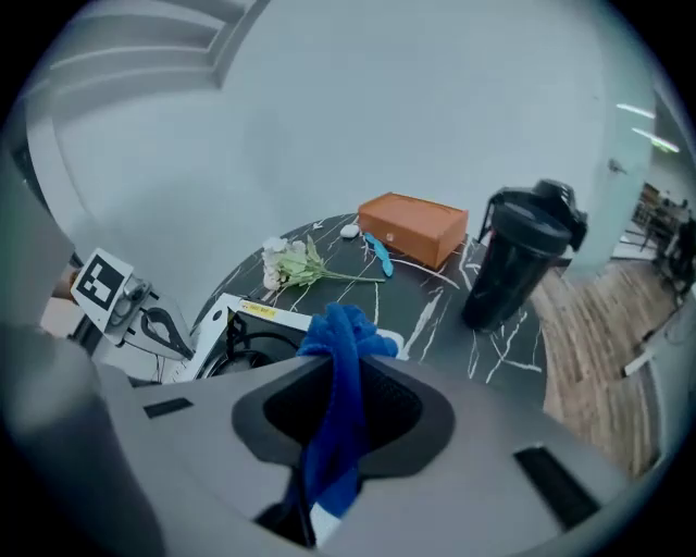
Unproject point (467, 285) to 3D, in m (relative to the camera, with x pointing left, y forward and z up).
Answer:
(-0.228, 0.274, -0.018)

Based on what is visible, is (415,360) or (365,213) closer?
(415,360)

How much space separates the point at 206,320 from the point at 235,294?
17.9 centimetres

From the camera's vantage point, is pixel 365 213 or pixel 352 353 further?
pixel 365 213

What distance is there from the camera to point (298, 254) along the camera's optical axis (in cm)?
35.1

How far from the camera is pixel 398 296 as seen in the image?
0.29m

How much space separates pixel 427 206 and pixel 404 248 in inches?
5.34

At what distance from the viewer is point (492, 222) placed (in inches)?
5.45

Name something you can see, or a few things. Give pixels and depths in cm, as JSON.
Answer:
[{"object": "cloth", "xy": [344, 333], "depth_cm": 10.4}]

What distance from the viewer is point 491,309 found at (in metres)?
0.18

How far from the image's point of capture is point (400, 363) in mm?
87

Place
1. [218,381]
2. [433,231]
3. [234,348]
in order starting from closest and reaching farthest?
1. [218,381]
2. [234,348]
3. [433,231]

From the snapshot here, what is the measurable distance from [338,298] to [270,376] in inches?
10.00

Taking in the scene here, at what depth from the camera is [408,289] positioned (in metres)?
0.30

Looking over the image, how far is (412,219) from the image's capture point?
34.5 centimetres

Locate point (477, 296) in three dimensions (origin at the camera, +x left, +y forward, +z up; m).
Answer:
(-0.186, 0.198, -0.029)

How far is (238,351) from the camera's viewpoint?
177mm

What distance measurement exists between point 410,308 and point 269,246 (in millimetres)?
314
